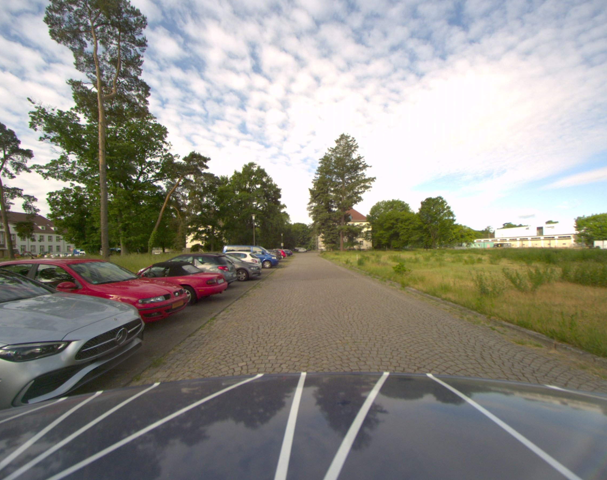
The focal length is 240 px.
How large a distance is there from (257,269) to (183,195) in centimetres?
3885

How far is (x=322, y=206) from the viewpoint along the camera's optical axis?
61.7 m

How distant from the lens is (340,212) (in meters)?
58.5

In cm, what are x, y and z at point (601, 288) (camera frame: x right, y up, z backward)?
(934, -152, -756)

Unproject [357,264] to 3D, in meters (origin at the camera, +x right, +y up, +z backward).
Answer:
(4.09, -1.89, -18.51)

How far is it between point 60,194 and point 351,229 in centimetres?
6783

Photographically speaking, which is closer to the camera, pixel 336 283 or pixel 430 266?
pixel 336 283

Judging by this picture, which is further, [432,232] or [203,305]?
[432,232]

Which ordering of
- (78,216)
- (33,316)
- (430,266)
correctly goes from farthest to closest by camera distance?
(78,216) > (430,266) > (33,316)

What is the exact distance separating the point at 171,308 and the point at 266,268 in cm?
1539

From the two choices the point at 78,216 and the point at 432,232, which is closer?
the point at 432,232

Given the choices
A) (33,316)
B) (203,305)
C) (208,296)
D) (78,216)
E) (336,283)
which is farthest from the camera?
(78,216)

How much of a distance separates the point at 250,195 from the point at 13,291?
65646mm

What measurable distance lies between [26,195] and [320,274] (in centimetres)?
5233

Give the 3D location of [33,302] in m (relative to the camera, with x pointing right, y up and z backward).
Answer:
(-3.89, -0.90, -3.50)

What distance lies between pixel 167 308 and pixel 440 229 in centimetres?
5028

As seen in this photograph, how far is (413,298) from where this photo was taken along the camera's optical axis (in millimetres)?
8036

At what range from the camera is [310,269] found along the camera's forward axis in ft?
58.9

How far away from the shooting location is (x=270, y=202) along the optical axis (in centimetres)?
7137

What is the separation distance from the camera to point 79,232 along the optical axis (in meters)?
57.7

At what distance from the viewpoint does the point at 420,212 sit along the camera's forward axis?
166ft

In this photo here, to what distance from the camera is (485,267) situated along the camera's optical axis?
51.6 feet

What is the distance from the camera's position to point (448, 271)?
46.4 ft
